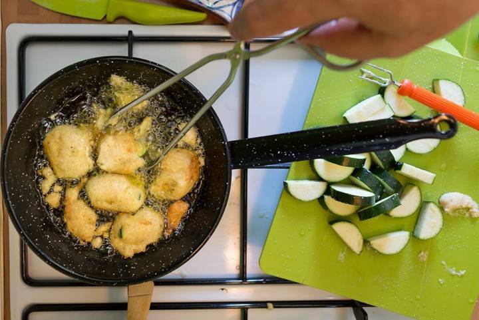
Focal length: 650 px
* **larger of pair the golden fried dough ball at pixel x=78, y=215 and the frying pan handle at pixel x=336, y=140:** The frying pan handle.
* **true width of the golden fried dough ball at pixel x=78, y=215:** 1.3 in.
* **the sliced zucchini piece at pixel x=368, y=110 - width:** 1.0 in.
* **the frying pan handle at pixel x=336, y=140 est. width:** 1.1 in.
